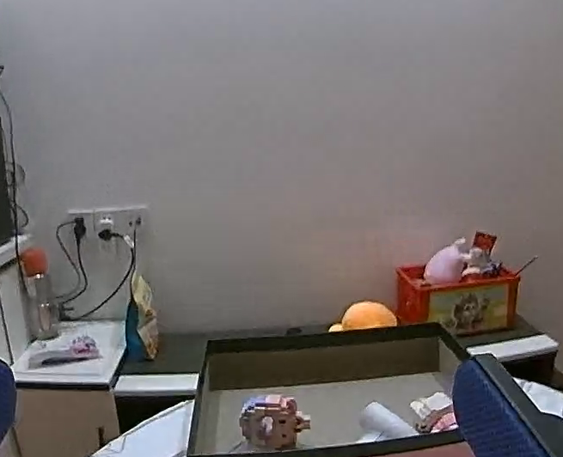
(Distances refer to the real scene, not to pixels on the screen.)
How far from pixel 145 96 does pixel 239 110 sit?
271mm

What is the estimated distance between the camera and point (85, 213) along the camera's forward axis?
147.1 cm

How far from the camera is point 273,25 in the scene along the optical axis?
1.436m

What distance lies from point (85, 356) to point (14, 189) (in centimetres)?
57.3

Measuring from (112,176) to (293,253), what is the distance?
0.574m

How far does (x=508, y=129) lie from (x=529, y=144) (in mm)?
97

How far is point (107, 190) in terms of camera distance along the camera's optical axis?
147.4 cm

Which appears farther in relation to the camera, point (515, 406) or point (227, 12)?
point (227, 12)

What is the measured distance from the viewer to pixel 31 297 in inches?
53.64

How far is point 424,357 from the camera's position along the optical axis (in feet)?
1.969

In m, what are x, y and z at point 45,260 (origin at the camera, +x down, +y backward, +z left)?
(0.096, -1.389, 0.661)

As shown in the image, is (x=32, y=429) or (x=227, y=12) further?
(x=227, y=12)

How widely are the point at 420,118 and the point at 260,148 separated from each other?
490 mm

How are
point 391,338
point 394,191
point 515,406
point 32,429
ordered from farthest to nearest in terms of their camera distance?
1. point 394,191
2. point 32,429
3. point 391,338
4. point 515,406

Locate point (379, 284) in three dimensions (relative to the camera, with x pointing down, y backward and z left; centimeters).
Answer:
(17.2, -159.9, -30.1)

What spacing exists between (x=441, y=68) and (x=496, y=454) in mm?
1573

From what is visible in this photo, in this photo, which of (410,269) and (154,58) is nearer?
(154,58)

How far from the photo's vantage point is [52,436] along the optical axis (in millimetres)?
1186

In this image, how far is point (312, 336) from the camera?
59.8cm

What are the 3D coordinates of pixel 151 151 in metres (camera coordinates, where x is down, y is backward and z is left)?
(-0.219, -1.466, 0.368)

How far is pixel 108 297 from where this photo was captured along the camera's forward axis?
4.957 feet

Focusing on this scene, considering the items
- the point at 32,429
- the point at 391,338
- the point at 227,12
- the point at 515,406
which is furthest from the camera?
the point at 227,12

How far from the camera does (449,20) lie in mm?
1482
